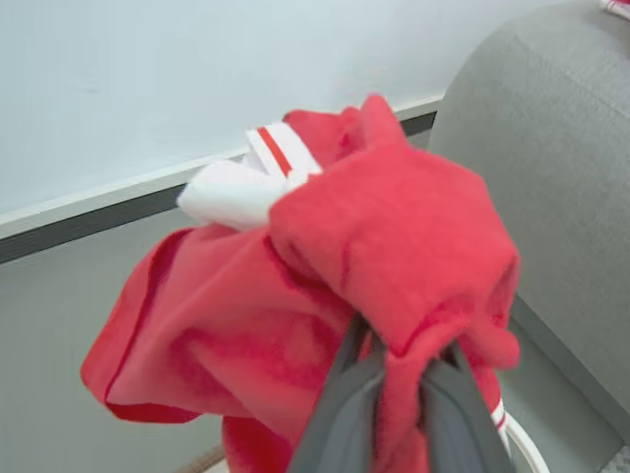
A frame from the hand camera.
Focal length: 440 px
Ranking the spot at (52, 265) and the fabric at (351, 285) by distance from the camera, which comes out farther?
The spot at (52, 265) sits farther back.

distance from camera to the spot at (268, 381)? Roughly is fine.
Maybe 0.11 m.

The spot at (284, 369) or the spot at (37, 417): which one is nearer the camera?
The spot at (284, 369) is nearer the lens.

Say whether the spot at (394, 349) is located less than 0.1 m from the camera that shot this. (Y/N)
Y

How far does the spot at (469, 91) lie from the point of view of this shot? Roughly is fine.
The depth is 0.48 m.

